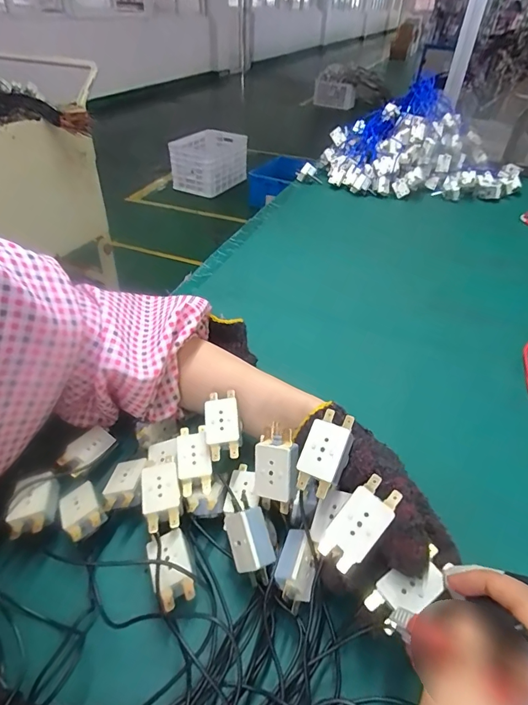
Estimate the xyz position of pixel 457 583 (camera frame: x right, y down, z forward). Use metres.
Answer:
(0.104, 0.124, 0.218)

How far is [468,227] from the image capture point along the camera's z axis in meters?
0.870

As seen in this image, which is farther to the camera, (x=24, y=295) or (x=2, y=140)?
(x=2, y=140)

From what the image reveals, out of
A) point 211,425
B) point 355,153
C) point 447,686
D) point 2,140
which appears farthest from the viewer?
point 2,140

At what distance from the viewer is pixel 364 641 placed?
0.895 ft

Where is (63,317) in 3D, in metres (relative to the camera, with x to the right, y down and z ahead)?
(-0.144, -0.025, 0.291)

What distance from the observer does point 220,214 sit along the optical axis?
100.34 inches

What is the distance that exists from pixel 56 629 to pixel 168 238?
2.398 m

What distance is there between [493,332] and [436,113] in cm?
66.5

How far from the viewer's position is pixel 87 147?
138.8 centimetres

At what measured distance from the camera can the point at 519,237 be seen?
82.3 cm

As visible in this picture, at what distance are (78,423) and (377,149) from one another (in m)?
0.942

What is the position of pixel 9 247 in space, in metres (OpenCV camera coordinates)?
(-0.172, -0.071, 0.274)

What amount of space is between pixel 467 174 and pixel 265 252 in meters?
0.533

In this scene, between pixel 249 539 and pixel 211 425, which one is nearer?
pixel 249 539

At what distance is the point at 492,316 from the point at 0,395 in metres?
0.620

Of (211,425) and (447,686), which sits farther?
(211,425)

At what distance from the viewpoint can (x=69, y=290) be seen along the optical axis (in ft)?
0.985

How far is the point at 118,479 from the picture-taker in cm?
32.8

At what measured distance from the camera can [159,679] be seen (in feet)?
0.847

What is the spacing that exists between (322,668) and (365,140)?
1.068m

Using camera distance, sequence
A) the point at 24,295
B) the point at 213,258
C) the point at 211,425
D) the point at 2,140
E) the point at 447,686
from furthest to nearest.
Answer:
the point at 2,140 → the point at 213,258 → the point at 211,425 → the point at 24,295 → the point at 447,686

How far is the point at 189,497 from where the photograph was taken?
12.53 inches
